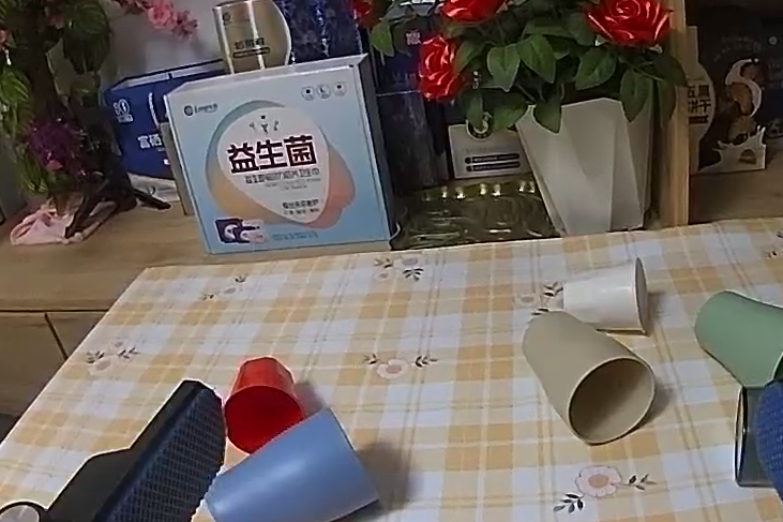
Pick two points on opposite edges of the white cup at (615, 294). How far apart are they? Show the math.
Actual size ≈ 7.5 cm
Endpoints: (561, 294), (647, 294)
Size in pixels = 647 − 561 = 86 px
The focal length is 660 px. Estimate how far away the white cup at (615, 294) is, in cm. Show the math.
Depth = focal length × actual size / size in pixels = 660 × 7.5 / 86 = 57.6 cm
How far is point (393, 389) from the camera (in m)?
0.535
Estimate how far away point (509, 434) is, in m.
0.470
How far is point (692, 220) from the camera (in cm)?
80.4
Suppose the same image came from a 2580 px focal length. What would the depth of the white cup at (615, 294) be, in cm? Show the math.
Depth = focal length × actual size / size in pixels = 2580 × 7.5 / 86 = 225.0 cm
